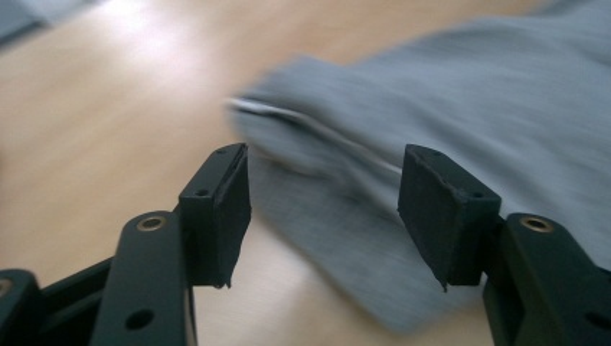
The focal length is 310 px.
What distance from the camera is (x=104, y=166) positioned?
0.22 m

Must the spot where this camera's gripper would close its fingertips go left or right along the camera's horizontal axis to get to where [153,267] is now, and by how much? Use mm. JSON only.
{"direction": "left", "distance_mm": 34}

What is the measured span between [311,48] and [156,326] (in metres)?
0.26

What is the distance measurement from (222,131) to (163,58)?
0.11 metres

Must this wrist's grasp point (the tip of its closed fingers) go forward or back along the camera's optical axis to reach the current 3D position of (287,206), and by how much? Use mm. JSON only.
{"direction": "forward", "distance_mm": 90}

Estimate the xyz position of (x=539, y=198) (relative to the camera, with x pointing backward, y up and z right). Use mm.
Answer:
(-185, -15, 139)

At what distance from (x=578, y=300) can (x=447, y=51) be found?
236mm

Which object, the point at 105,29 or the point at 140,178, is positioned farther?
the point at 105,29

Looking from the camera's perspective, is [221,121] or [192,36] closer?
[221,121]

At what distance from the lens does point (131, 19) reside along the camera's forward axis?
306mm

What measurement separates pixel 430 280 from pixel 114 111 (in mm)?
257

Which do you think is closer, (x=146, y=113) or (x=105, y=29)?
(x=146, y=113)

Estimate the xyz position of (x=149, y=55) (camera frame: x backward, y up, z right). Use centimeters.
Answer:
(-27.8, 10.5, -14.0)

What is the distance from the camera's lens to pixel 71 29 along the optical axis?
30.6cm

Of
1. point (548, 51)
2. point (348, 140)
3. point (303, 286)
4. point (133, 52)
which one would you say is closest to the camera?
point (303, 286)

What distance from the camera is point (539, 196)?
0.607 ft

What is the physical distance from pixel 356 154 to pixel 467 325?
111 millimetres

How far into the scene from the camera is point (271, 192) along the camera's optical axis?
0.666 feet

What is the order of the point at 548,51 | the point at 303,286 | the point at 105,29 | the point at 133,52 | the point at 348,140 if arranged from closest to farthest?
the point at 303,286, the point at 348,140, the point at 548,51, the point at 133,52, the point at 105,29

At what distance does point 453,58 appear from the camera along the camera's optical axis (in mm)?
242

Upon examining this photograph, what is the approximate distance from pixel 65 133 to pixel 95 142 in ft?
0.10

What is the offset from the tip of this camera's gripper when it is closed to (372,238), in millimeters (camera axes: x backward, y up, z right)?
(-76, -43, 35)

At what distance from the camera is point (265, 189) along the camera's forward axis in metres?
0.20

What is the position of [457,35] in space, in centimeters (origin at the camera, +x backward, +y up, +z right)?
(-24.8, 11.0, 12.1)

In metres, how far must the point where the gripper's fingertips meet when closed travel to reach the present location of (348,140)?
0.10

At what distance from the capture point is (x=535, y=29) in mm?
240

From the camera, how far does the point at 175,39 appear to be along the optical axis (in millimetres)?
286
